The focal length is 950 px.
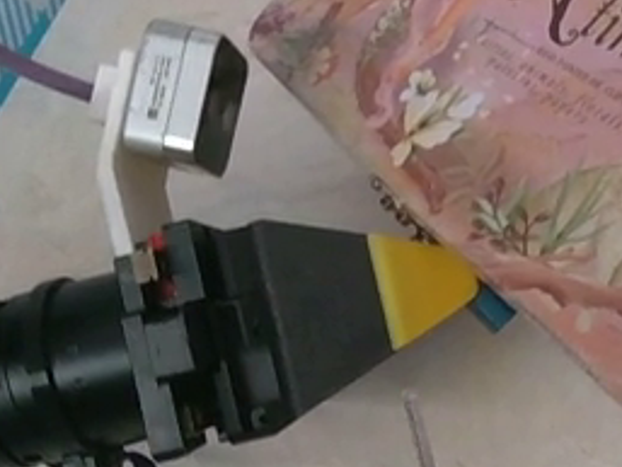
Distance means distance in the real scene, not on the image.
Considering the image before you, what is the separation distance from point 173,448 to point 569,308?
116 millimetres

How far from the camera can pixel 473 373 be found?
337 mm

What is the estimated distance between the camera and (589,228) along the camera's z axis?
0.227m

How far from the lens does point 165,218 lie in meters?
0.311

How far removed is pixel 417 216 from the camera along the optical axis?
272mm

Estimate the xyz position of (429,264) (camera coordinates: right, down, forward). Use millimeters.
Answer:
(37, 10, 288)

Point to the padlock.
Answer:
(494,318)

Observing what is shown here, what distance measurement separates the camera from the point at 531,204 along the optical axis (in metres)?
0.243

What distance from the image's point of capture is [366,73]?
319 mm

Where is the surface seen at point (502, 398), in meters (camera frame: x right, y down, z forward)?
(0.067, 0.057, 0.323)

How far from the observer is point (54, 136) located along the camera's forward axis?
0.674 m

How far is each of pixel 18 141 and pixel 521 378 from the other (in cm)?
49.0

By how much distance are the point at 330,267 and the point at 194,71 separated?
0.244ft

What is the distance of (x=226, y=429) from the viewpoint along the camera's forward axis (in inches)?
11.07

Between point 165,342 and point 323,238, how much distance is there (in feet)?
0.176
